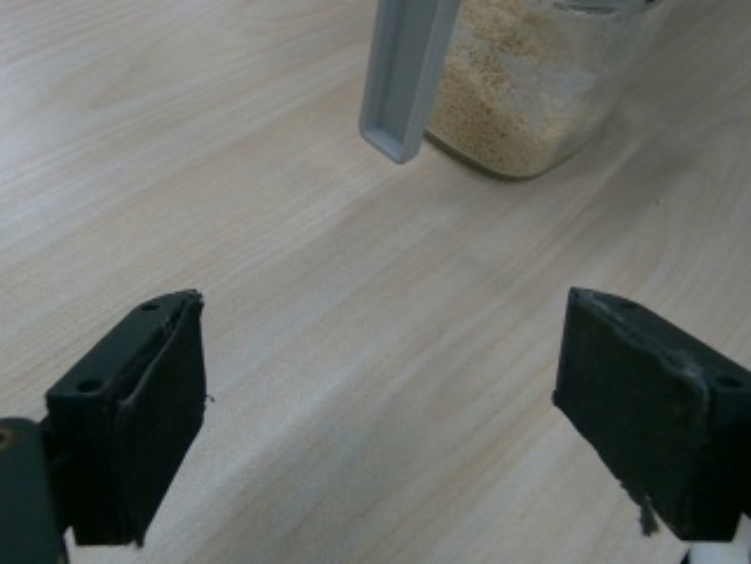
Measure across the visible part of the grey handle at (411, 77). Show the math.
Physical span ~ 2.1 cm
Endpoints: (370, 67), (438, 84)
Span in the image = sqrt((438 - 370)**2 + (84 - 67)**2) = 70 px
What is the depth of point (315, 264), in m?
0.171
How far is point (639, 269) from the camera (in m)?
0.176
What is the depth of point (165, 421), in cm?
7.8
